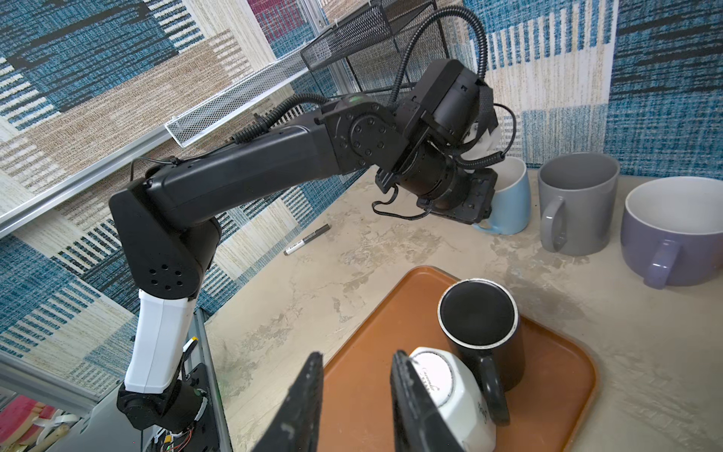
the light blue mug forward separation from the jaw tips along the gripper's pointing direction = 28.9cm
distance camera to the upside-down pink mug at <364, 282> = no upside-down pink mug in this image
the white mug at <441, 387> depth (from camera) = 22.3cm
